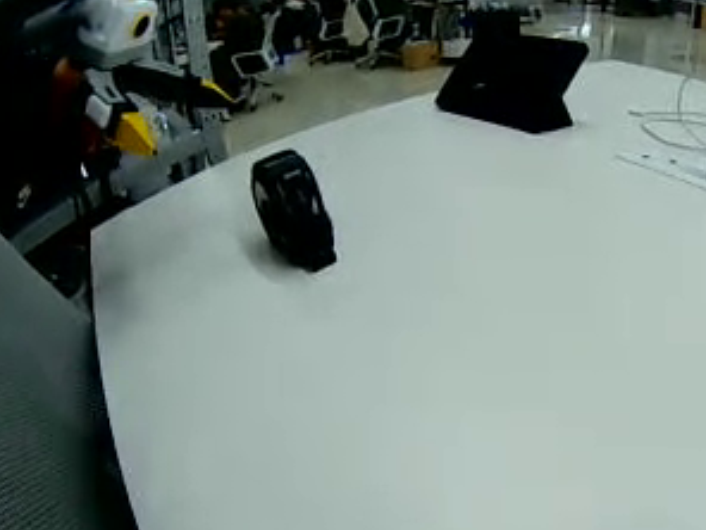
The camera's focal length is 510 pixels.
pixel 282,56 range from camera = 5.056 m
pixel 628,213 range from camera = 0.412 m
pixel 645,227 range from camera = 0.386 m
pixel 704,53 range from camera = 4.355 m
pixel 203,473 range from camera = 0.270 m
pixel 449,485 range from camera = 0.226 m
